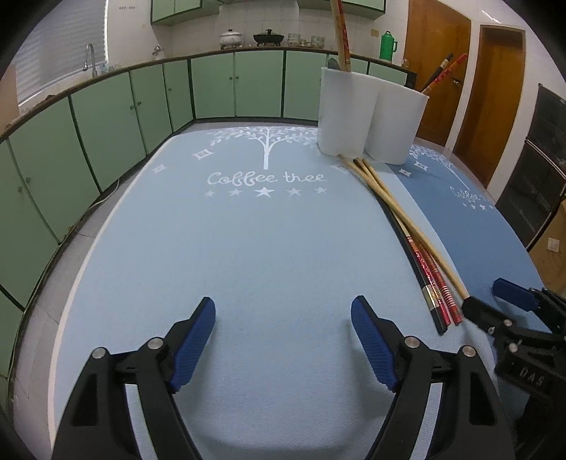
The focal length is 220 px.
Prompt: Could you figure out which of the surface at x=357, y=198 and the light blue mat at x=212, y=247 is farther away?
Response: The surface at x=357, y=198.

Prompt: Which of the surface at x=394, y=111 and the surface at x=132, y=154 is at the greater distance from the camera?
Response: The surface at x=132, y=154.

Prompt: Determine whether the surface at x=160, y=104 is located at a distance greater than 60 cm from the camera.
Response: Yes.

